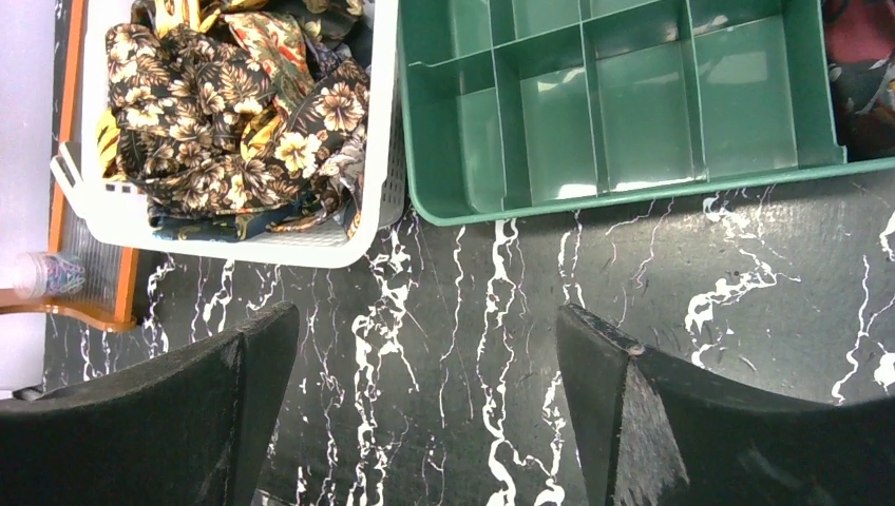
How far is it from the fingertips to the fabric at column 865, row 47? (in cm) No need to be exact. 30
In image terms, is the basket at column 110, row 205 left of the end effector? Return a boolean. true
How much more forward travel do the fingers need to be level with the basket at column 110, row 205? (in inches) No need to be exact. 10
